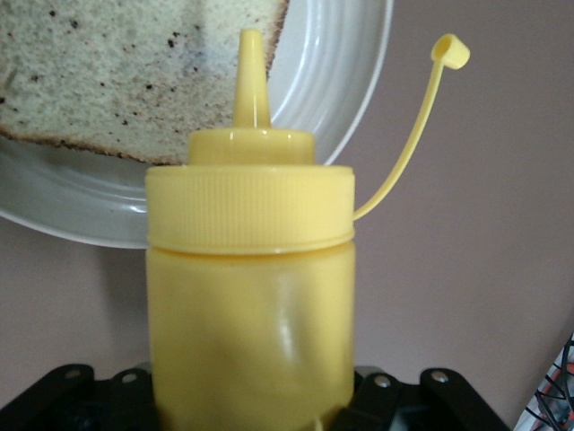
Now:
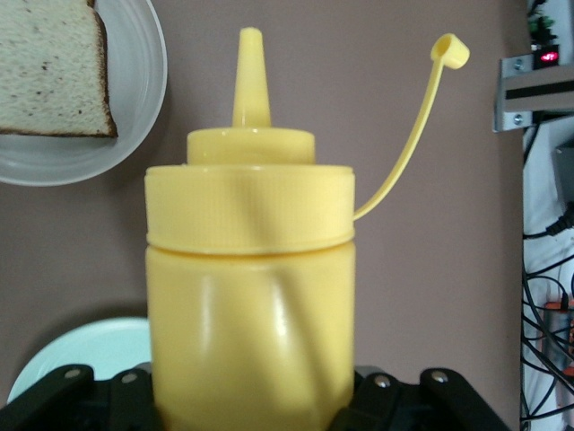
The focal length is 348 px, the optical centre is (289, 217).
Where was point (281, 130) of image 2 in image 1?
moved
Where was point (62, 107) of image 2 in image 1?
[184, 119]
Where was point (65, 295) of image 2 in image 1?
[111, 369]
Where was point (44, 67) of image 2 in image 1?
[171, 43]
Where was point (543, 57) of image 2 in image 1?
out of view
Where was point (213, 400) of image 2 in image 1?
moved
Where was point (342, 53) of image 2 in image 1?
[544, 99]
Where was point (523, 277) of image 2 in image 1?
[564, 344]
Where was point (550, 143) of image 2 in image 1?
out of view
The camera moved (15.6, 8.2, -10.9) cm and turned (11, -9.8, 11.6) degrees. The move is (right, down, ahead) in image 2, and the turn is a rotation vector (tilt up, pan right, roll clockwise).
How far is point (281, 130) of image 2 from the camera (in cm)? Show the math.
Match in image 1: it moved, so can't triangulate
Estimated depth ≈ 8.6 cm
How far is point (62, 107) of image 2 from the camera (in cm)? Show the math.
Match in image 1: (184, 119)
Lens distortion: small
With the camera's turn undone = (184, 119) rotated by (-11, 9.8, -11.6) degrees = (238, 206)
Parallax in x = 238 − 62 = 176 px
Pixels from centre = 238 − 289 = -51 px
Depth = (focal length × move right − pixels from centre × move ahead) ÷ parallax = (348 × 15.6 − (-51) × (-10.9)) ÷ 176 = (5428.8 − 555.9) ÷ 176 = 4872.9 ÷ 176 = 27.7 cm
